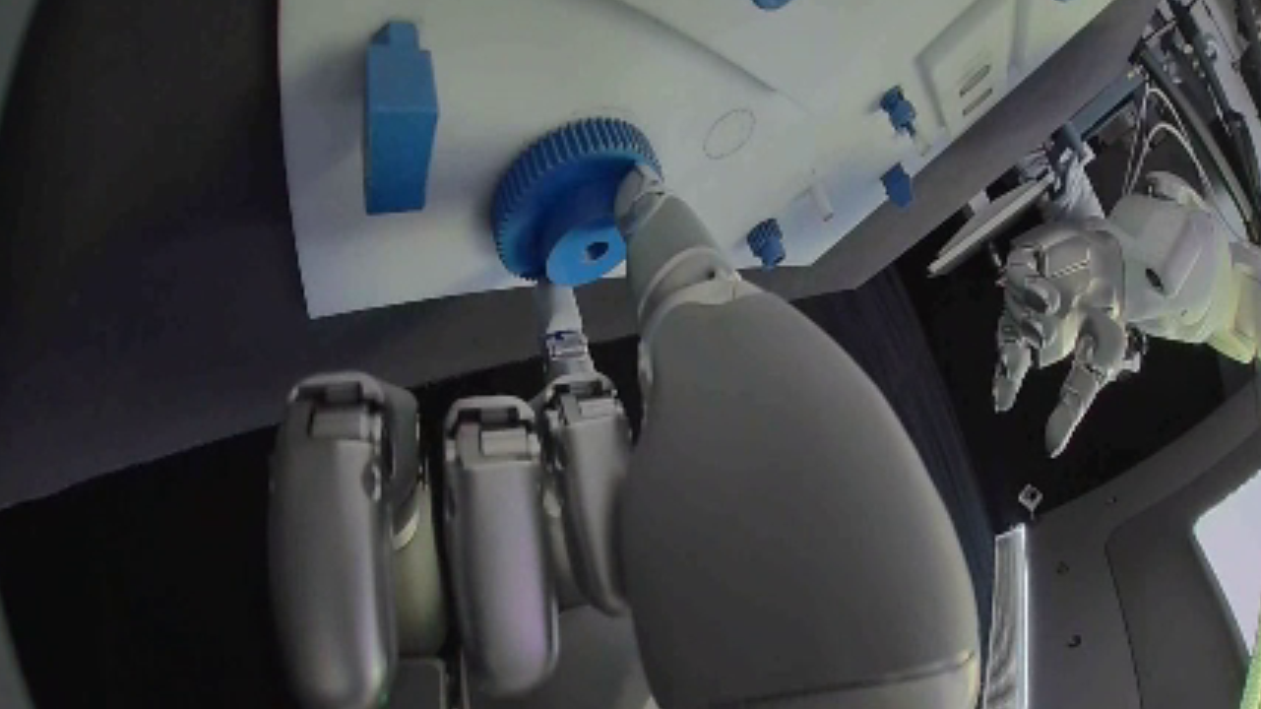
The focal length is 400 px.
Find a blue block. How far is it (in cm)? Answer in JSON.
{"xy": [400, 113], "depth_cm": 5.5}
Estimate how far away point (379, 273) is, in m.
0.119
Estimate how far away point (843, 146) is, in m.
0.199
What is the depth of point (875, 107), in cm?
17.6
